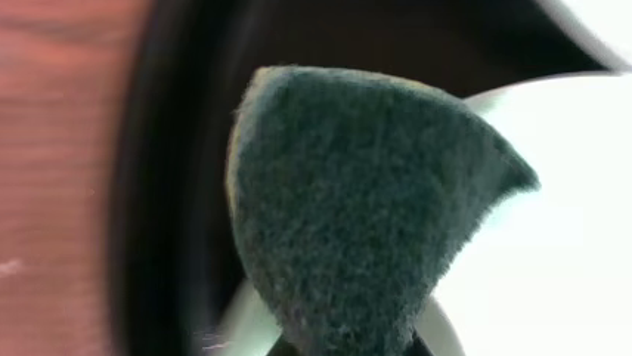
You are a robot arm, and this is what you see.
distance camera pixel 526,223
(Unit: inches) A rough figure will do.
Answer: Roughly 5 inches.
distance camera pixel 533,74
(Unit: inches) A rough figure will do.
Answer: Roughly 5 inches.
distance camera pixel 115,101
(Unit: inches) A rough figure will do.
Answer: Roughly 5 inches.
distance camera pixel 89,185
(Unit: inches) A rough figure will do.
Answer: Roughly 5 inches.
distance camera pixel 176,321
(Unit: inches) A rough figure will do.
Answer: Roughly 5 inches.
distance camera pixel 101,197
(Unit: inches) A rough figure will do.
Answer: Roughly 5 inches.
